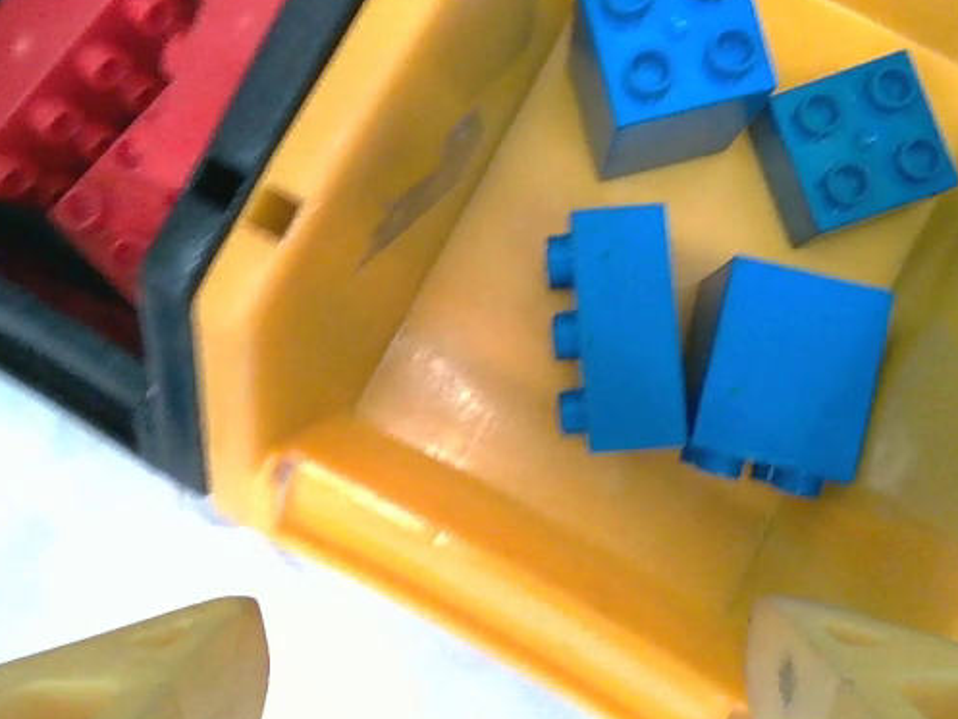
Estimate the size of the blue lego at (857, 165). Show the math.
True size ≈ 3.1 cm
Endpoints: (825, 78), (876, 214)
Size in pixels = √((876 − 825)² + (214 − 78)²) = 145 px
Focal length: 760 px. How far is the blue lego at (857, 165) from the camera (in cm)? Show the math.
Depth = focal length × true size ÷ size in pixels = 760 × 3.1 ÷ 145 = 16.2 cm
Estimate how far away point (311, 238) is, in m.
0.108
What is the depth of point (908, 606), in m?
0.112
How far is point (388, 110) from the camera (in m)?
0.110
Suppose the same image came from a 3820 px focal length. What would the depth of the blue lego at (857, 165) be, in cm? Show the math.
Depth = focal length × true size ÷ size in pixels = 3820 × 3.1 ÷ 145 = 81.7 cm
